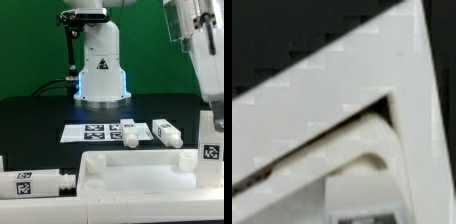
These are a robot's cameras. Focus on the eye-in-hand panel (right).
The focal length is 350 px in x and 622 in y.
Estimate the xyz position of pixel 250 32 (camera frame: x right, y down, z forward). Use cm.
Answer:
(-4.9, -2.4, 18.8)

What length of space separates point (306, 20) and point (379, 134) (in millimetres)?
55

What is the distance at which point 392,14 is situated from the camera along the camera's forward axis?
6.38 inches

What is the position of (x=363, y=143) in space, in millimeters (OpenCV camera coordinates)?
(9, 8, 164)

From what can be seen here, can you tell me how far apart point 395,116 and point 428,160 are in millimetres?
20

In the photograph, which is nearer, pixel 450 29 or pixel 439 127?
pixel 439 127

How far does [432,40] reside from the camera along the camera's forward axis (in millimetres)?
190

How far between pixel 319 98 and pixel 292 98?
1.2cm

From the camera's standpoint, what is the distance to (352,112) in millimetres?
164

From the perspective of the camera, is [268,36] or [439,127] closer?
[439,127]

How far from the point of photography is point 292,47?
0.189 metres

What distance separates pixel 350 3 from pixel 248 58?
0.056m

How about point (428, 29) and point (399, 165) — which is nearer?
point (399, 165)

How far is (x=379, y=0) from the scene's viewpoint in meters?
0.188

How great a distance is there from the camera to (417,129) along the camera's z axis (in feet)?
0.538

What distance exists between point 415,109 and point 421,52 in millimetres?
16

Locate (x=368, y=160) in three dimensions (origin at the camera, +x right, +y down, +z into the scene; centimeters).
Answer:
(1.2, 1.3, 16.9)

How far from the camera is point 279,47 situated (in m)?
0.188

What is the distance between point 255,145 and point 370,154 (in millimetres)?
54

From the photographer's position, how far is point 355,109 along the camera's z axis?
6.46 inches

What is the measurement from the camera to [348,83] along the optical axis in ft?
0.535
